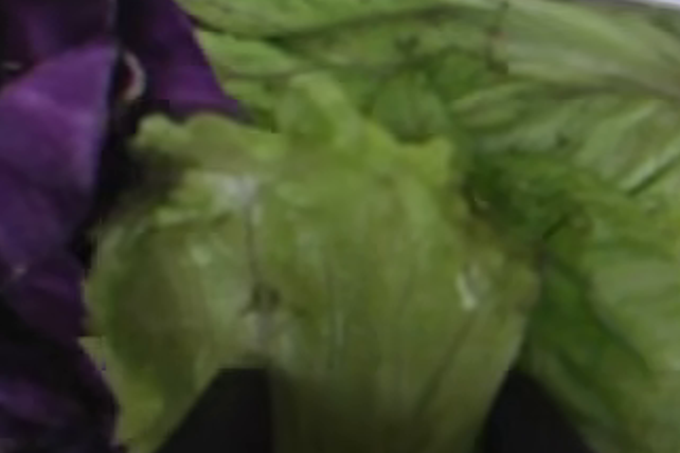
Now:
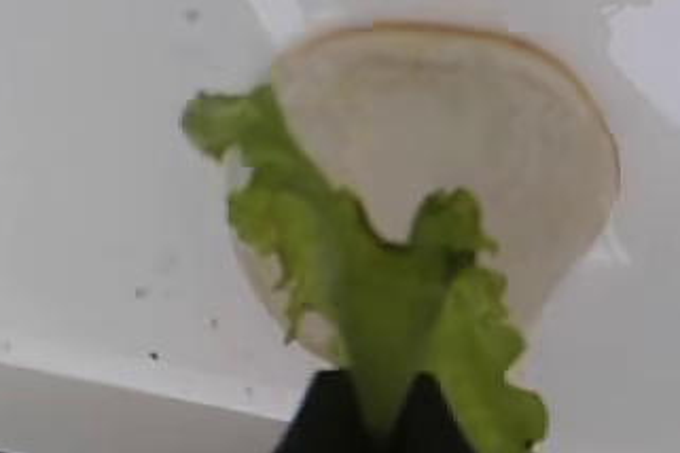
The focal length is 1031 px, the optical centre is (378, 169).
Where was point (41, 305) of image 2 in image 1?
out of view
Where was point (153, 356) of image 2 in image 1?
out of view
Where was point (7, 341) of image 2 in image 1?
out of view
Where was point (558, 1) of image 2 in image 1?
out of view
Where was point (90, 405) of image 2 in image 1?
out of view
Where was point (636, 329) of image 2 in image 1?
out of view
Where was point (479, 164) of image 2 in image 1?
out of view
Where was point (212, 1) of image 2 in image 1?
out of view
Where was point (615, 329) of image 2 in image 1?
out of view
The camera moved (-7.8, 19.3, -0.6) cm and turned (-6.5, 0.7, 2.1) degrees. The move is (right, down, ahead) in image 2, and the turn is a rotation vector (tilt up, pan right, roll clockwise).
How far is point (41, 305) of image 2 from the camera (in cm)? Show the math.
In image 1: out of view, so can't triangulate
Depth ≈ 26.5 cm
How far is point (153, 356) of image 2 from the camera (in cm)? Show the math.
In image 1: out of view, so can't triangulate
Depth ≈ 26.8 cm
